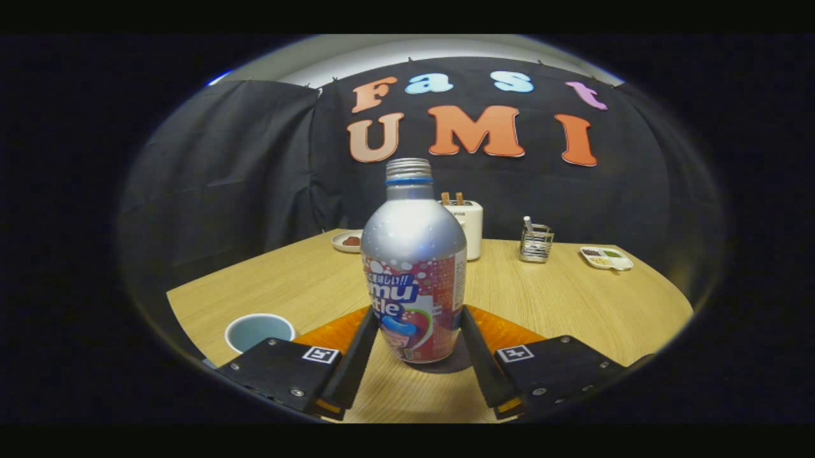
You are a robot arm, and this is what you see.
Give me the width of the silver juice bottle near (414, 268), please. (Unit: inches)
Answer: Approximately 2.3 in.
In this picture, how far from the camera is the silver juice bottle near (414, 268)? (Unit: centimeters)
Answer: The silver juice bottle near (414, 268) sits about 10.4 cm away.
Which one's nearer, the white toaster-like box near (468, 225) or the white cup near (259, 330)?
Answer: I'd say the white cup.
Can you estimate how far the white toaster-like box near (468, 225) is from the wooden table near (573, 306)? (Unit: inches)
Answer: I'd say 12.8 in.
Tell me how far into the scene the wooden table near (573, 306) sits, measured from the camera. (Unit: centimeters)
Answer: 28.9 cm or so.
